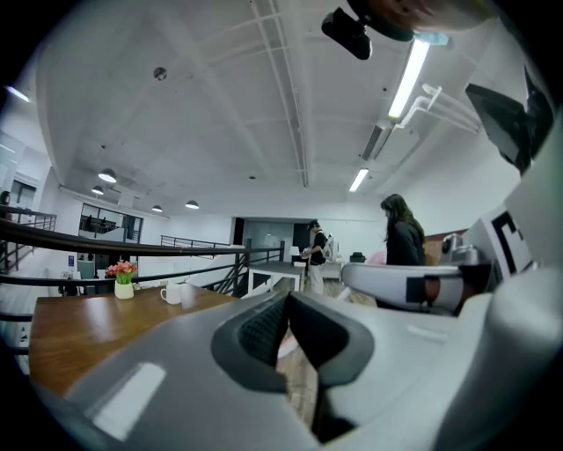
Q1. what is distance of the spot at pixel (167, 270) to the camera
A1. 537 cm

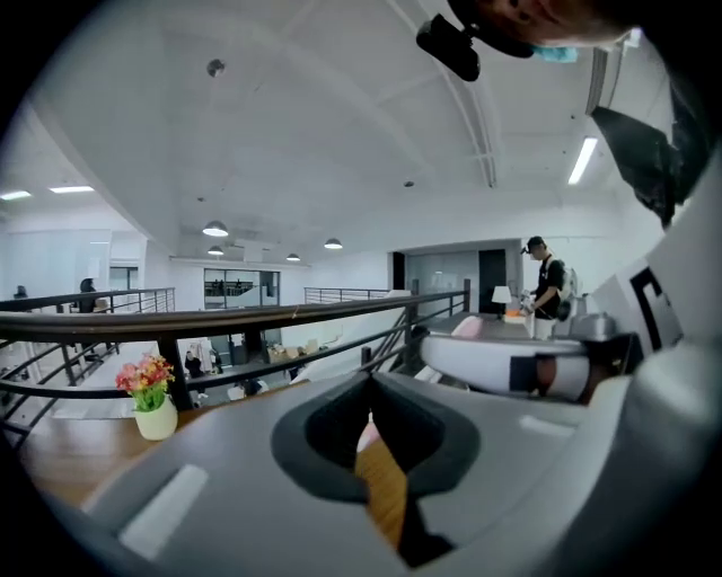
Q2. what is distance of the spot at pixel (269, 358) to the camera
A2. 627 cm

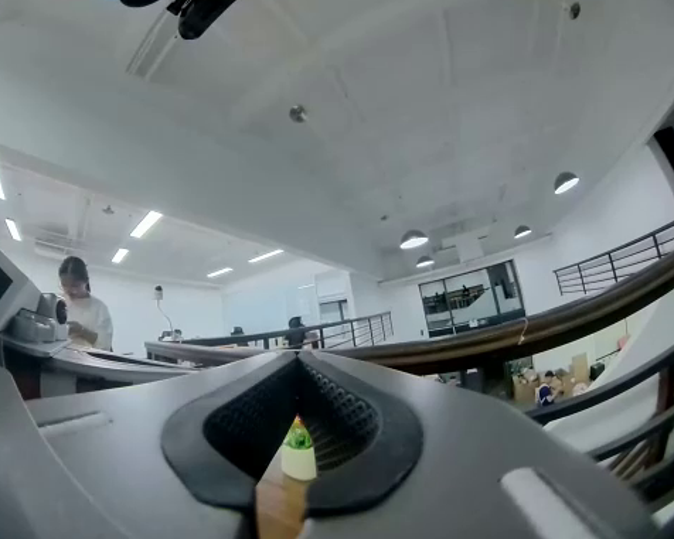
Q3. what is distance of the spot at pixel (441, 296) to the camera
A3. 668 cm

